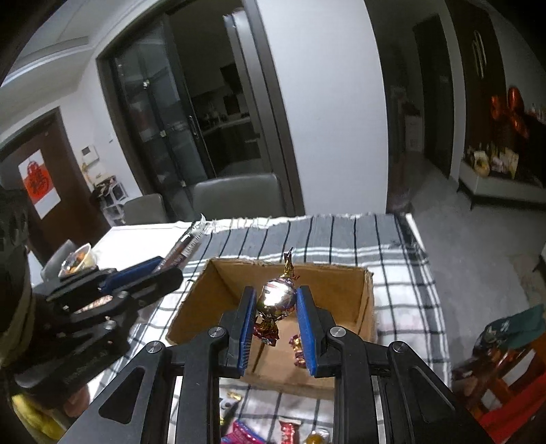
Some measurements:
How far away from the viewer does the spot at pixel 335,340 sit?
Depth: 7.3 cm.

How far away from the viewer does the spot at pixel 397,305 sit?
Depth: 32.8 cm.

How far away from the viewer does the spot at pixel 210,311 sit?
Depth: 30.5 cm.

